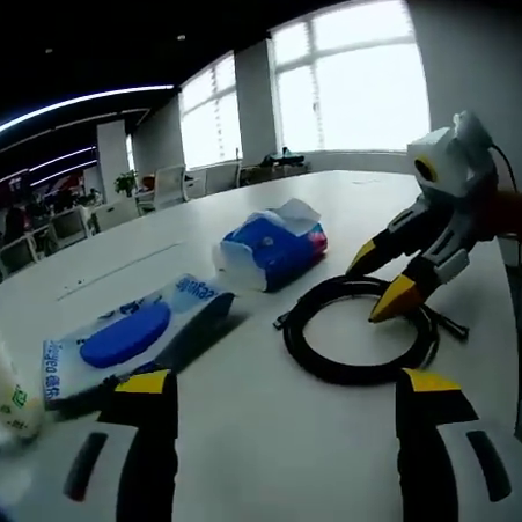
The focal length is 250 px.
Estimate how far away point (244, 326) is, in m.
0.225
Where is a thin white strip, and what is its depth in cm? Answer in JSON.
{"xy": [94, 162], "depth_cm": 371.8}
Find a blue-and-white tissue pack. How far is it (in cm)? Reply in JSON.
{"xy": [279, 243], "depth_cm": 29.3}
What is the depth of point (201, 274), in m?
0.337
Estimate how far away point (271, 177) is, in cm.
229.7
